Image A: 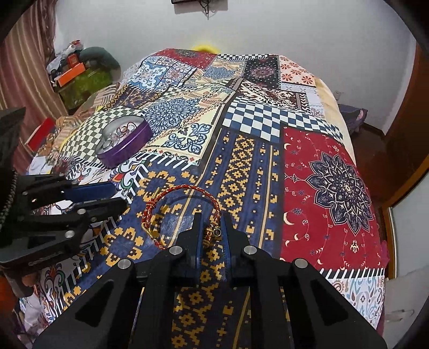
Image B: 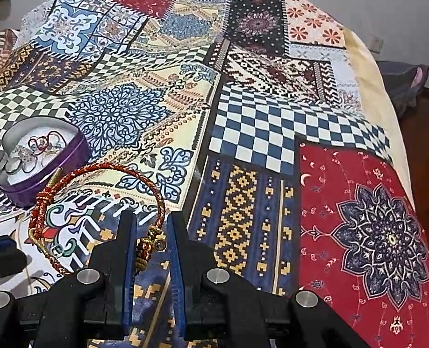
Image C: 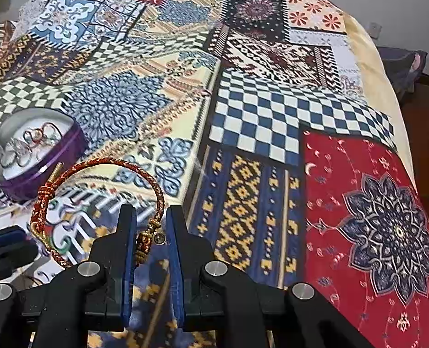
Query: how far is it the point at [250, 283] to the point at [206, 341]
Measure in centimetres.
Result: About 8.7 centimeters apart.
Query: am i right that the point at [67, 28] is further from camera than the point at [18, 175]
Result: yes
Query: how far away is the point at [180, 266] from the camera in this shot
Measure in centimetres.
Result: Roughly 8.4 centimeters from the viewpoint.
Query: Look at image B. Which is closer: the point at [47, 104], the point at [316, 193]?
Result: The closer one is the point at [316, 193].
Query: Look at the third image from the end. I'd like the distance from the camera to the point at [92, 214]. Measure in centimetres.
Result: 11.3 centimeters or so.
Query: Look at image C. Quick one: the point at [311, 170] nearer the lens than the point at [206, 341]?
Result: no
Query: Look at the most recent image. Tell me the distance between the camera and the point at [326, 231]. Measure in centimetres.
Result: Close to 20.3 centimeters.
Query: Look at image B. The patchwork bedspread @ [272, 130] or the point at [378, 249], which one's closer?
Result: It's the point at [378, 249].
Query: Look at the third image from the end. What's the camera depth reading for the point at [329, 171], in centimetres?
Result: 16.9 centimeters, roughly.
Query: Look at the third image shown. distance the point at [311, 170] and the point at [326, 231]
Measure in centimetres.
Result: Just about 5.9 centimeters.
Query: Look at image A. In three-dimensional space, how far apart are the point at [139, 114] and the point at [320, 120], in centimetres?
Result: Approximately 36.0 centimeters.
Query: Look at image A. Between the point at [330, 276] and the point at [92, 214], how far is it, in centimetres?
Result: Around 21.3 centimeters, point to point.
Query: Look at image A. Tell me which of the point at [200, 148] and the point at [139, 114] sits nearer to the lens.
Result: The point at [200, 148] is closer to the camera.
